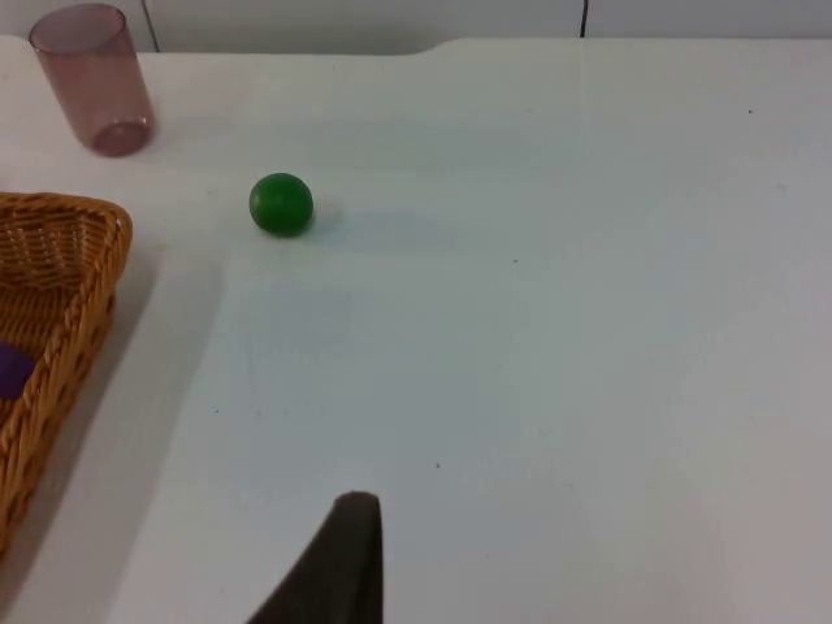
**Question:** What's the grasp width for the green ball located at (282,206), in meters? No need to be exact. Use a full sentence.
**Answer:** A gripper closing on the green ball located at (282,206) needs an opening of about 0.05m.

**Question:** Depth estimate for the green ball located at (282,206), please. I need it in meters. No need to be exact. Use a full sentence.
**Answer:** Along the camera's viewing axis, the green ball located at (282,206) is 0.55m out.

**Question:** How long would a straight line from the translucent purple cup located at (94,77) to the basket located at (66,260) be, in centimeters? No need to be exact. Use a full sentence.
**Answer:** From the translucent purple cup located at (94,77) to the basket located at (66,260) it is 16cm.

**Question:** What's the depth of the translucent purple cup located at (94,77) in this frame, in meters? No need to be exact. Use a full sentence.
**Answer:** The camera sees the translucent purple cup located at (94,77) at a depth of 0.60m.

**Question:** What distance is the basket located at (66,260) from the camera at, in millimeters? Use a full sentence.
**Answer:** The basket located at (66,260) has a depth from the camera of 534mm.

